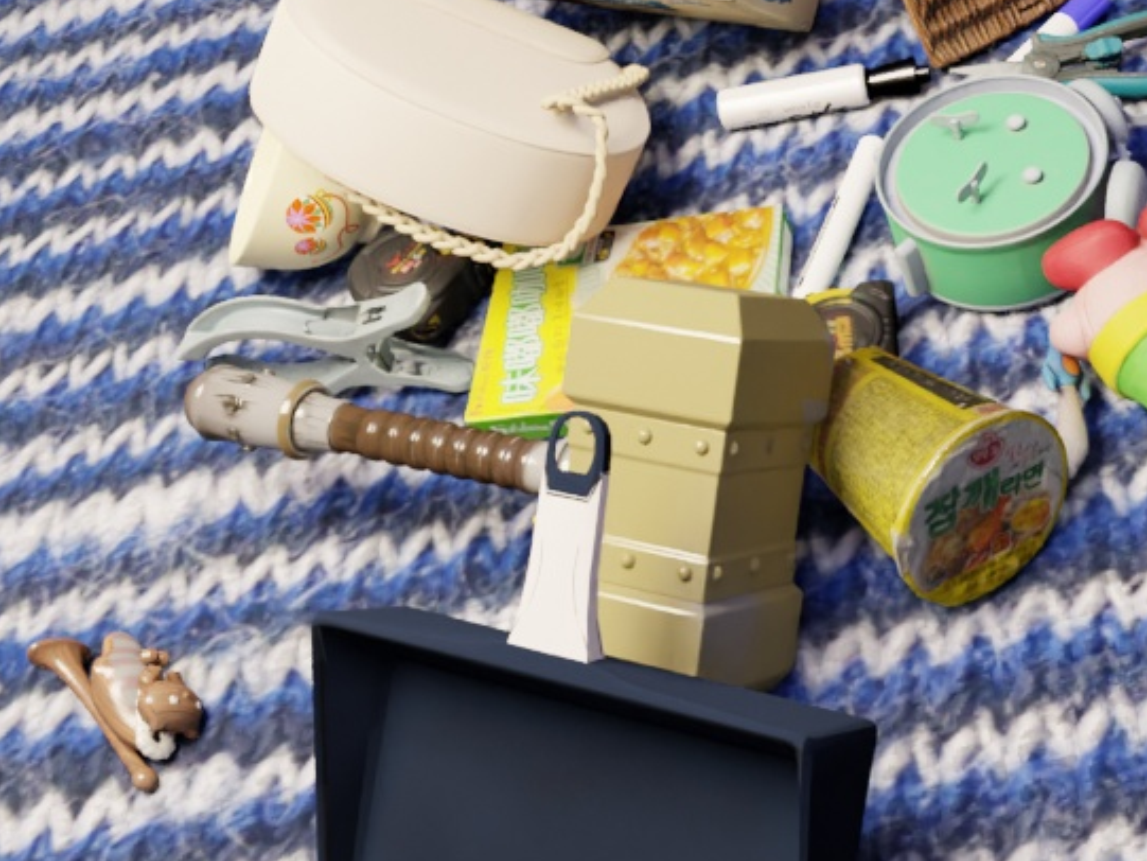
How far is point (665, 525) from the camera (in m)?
0.881
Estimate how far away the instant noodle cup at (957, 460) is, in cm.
92.0
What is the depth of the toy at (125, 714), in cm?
97.4
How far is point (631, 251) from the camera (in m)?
1.047
